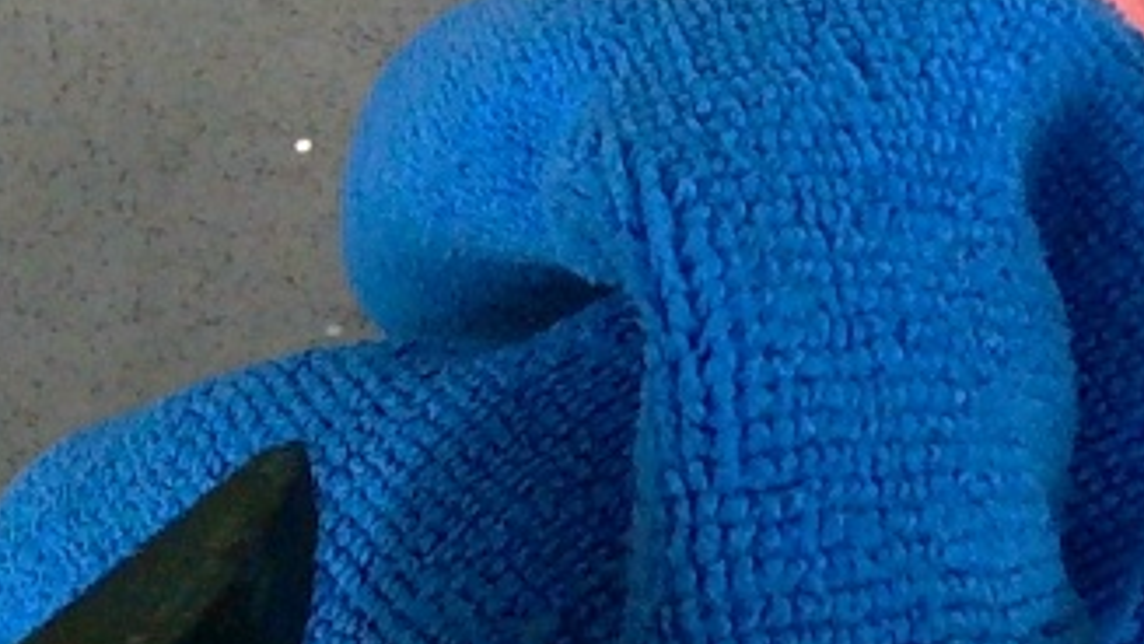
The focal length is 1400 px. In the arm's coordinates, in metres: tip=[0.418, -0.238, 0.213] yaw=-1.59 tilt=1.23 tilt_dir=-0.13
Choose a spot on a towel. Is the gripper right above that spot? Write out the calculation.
Towel: at (830, 435)
Where the gripper would land: (816, 507)
Offset right in the image ≈ -0.006 m
Offset up in the image ≈ -0.003 m
Image right, in the arm's axes = (cos(yaw), sin(yaw)) = (cos(-1.59), sin(-1.59)) = (-0.019, -1.000)
Image up, in the arm's axes = (-sin(yaw), cos(yaw)) = (1.000, -0.019)
Move = offset right × image right + offset up × image up = -0.006 × (-0.019, -1.000) + (-0.003) × (1.000, -0.019) = (-0.003, 0.006) m
Goal = tip + move = (0.418, -0.238) + (-0.003, 0.006) = (0.415, -0.232) m
Length of the move = √((-0.003)² + 0.006²) = 0.007 m
Lined up (within 0.02 m)? 0.007 < 0.02, so yes
